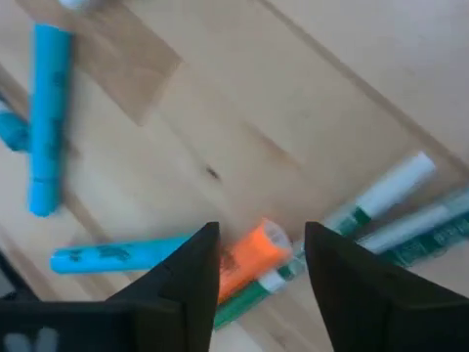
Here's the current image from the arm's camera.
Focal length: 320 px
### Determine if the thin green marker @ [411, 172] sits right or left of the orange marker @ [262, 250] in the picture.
Right

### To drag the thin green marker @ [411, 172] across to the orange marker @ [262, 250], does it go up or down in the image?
Down

